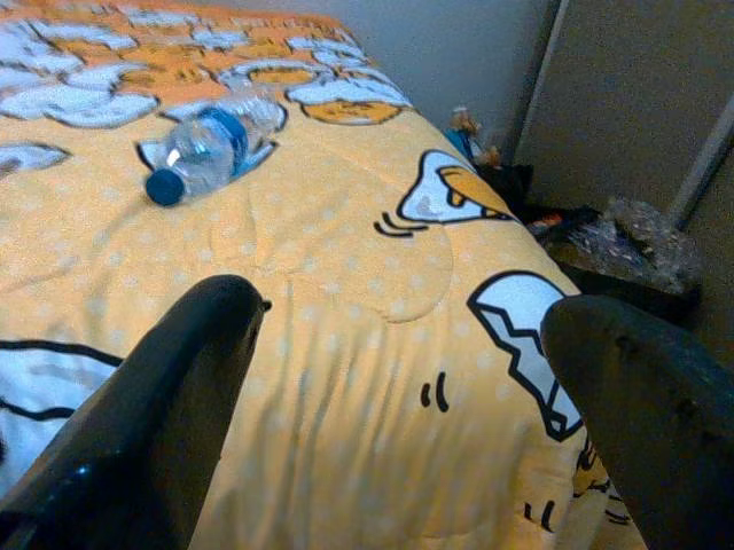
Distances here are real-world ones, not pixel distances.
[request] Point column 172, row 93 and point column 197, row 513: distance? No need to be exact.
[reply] Best guess: 66 centimetres.
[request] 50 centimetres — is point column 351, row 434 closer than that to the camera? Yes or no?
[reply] yes
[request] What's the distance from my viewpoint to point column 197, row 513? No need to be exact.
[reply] Its depth is about 8 centimetres.
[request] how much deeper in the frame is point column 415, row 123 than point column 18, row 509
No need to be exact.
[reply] That's about 56 centimetres.
